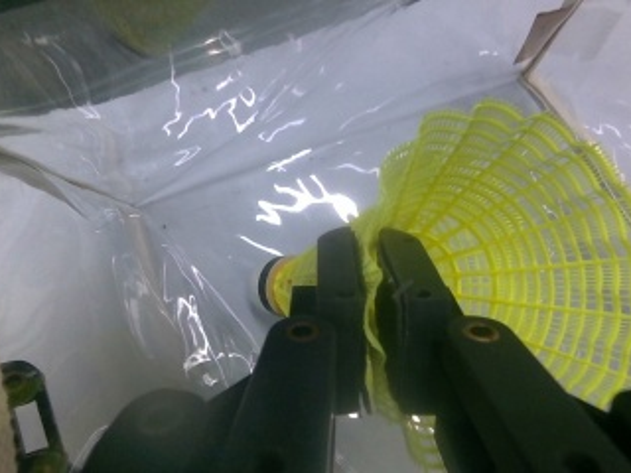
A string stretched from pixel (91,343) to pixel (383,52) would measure 225 mm.
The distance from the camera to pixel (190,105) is 246 mm.
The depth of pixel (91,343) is 197 mm.
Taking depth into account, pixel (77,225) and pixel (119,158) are 42 mm apart.
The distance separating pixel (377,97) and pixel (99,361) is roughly 198 mm.
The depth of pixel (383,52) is 259 mm.
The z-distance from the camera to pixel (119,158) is 233 mm.
